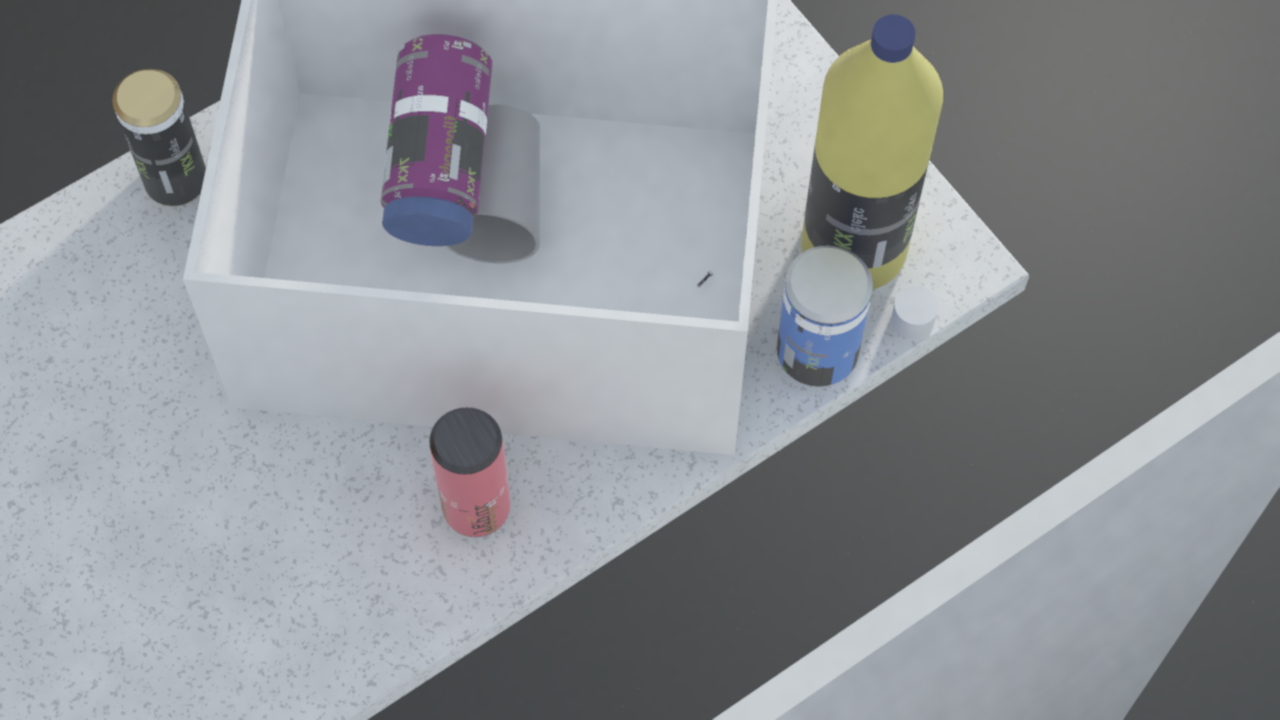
Input: Range to the can at <470, 471>?
1: 1.6 m
2: 3.6 m
3: 7.9 m
4: 0.8 m
Output: 1
Input: Distance of point <1131, 275> from the lens?
1: 2.7 m
2: 5.0 m
3: 9.4 m
Output: 1
Input: Depth reading at point <369, 178>?
1: 1.9 m
2: 1.0 m
3: 3.7 m
Output: 1
Input: Find the distance between the jar at <436, 140> and the camera.
1: 3.3 m
2: 1.7 m
3: 11.9 m
4: 6.3 m
Output: 2
Input: Estimate the distance from the camera to point <900, 238>.
1: 1.8 m
2: 2.7 m
3: 1.2 m
4: 4.1 m
Output: 1
Input: What distance is point <1123, 148> from the camera at?
1: 5.9 m
2: 2.8 m
3: 26.8 m
4: 12.6 m
Output: 2
